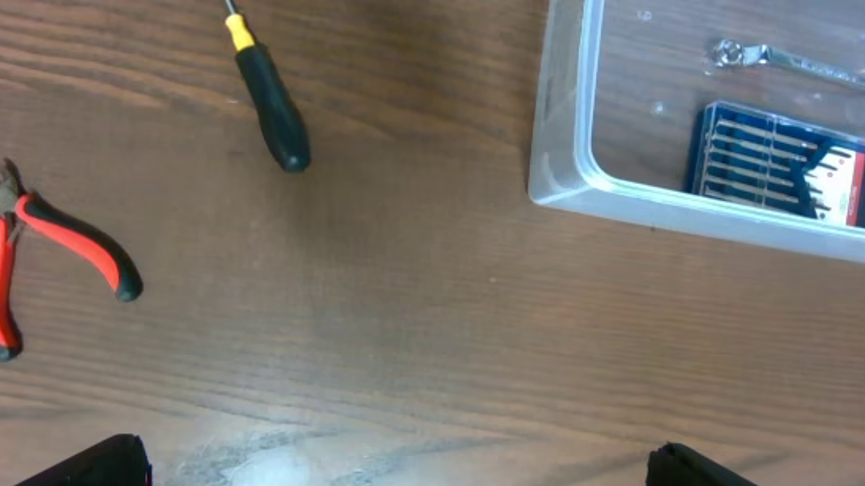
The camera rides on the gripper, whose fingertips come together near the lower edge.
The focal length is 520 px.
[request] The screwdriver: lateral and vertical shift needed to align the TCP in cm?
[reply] left 6.9 cm, up 2.5 cm
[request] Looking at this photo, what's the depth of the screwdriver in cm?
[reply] 30.1 cm
